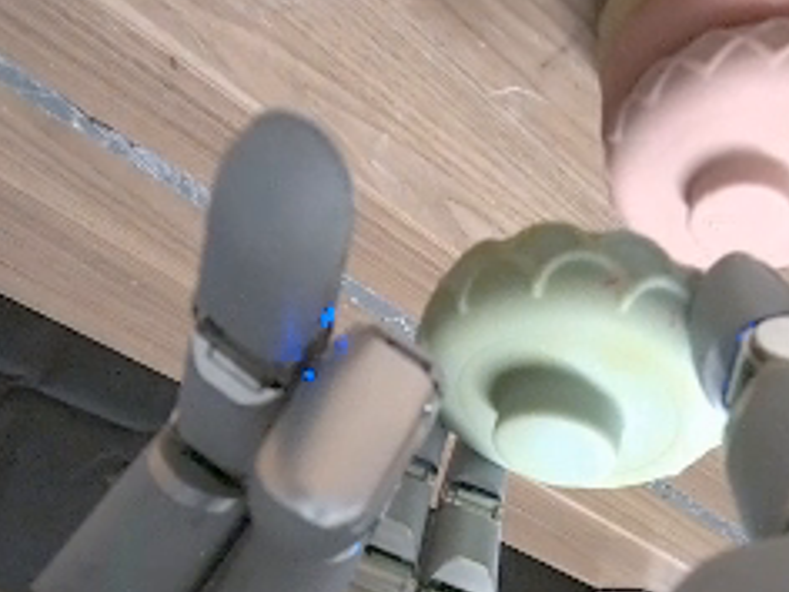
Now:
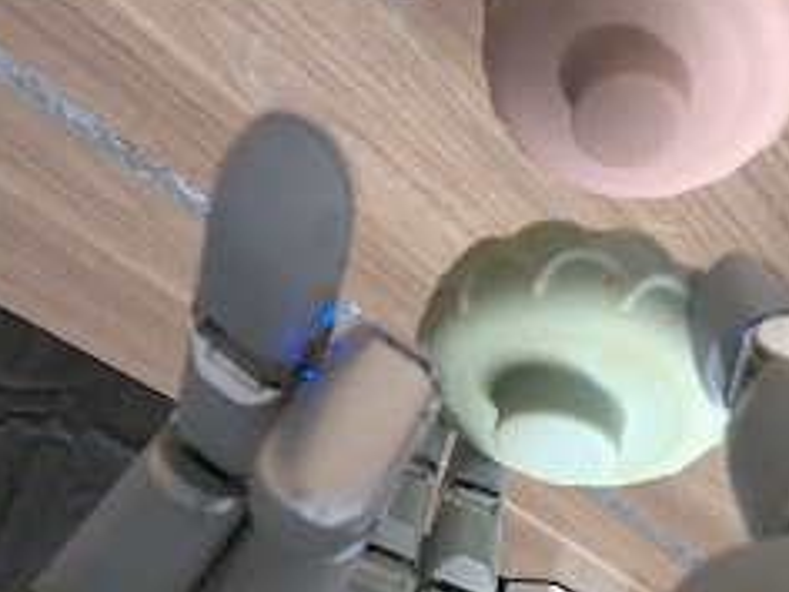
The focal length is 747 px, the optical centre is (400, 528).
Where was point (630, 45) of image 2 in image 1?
[743, 161]
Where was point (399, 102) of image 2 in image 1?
[511, 180]
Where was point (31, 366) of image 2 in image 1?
[156, 409]
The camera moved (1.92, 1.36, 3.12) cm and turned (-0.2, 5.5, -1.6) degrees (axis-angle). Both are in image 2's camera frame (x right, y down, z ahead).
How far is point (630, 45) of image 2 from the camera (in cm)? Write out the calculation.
Match in image 1: (743, 161)
Lens distortion: small, but non-square pixels can throw off triangulation
Depth ≈ 16.0 cm
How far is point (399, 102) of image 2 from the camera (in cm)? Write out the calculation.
Match in image 1: (511, 180)
Lens distortion: small, but non-square pixels can throw off triangulation
Depth ≈ 26.8 cm
